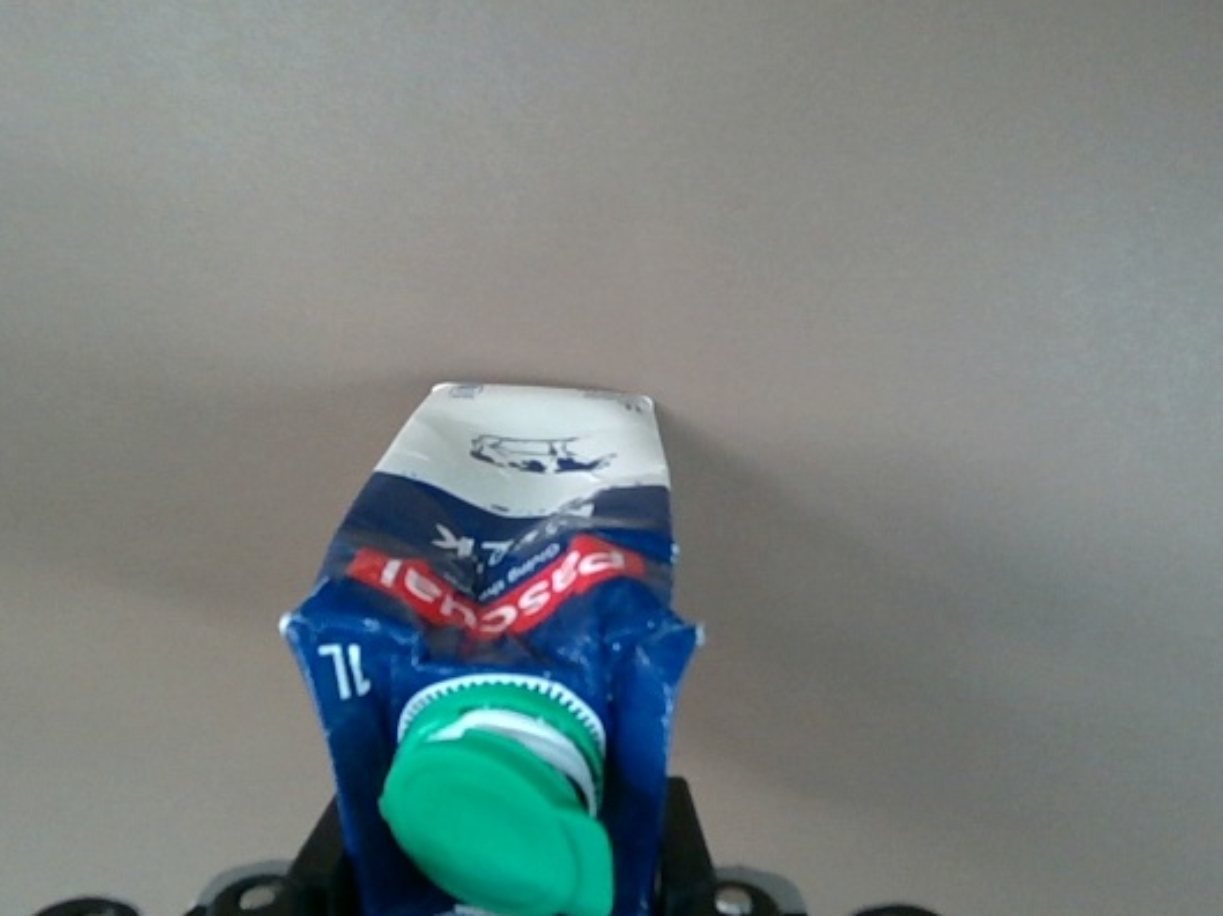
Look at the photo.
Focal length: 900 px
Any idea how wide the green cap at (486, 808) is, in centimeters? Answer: 2.9 centimeters
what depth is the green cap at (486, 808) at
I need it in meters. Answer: 0.119 meters
